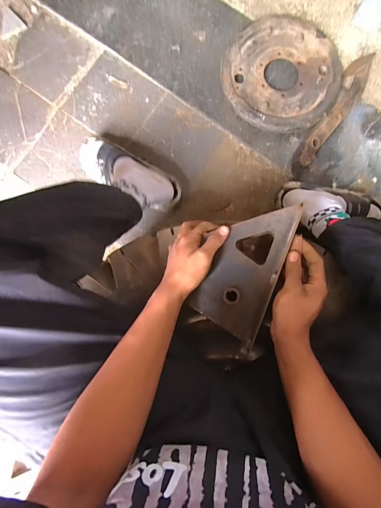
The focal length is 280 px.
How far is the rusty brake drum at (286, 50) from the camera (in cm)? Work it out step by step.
Edges: (220, 72), (342, 72)
Physical size ≈ 31.0 cm
Size in the image = 342 - 220 = 122 px
Distance from the camera = focal length × physical size / size in the image = 280 × 31.0 / 122 = 71.1 cm
